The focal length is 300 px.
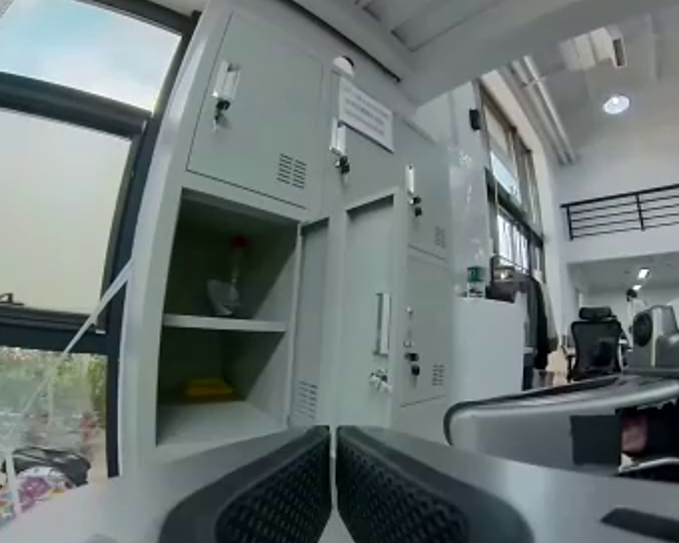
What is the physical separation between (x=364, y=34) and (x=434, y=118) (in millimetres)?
882

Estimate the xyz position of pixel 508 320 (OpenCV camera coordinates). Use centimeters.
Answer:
(69.5, 19.8, 114.8)

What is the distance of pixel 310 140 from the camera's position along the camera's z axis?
647 mm

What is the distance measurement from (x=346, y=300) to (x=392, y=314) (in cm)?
9.5

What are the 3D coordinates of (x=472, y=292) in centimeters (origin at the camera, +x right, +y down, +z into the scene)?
(49.3, 7.6, 107.1)

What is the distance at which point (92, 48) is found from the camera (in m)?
0.906

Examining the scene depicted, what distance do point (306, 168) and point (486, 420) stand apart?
603mm

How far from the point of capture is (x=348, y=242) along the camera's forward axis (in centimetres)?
50.5

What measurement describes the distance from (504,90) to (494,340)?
4.972 m

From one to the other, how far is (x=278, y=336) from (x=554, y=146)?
7.433m

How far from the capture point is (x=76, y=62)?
862 millimetres

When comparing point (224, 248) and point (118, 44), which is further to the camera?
point (118, 44)

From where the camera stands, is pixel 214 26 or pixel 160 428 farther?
pixel 214 26

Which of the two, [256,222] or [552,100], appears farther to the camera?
[552,100]

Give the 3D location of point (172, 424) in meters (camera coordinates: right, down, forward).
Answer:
(-0.299, 0.276, 0.462)

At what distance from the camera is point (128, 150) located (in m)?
1.032

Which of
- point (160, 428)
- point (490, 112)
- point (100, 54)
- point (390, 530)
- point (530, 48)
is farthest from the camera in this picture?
point (490, 112)

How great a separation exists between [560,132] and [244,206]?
7022 mm

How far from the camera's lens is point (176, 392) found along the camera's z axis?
0.692 meters

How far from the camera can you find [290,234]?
647 millimetres

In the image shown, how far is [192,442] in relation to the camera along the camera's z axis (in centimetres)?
40.5

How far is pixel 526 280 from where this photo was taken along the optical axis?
8.018 feet

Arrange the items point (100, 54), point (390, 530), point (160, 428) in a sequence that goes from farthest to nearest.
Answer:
point (100, 54), point (160, 428), point (390, 530)
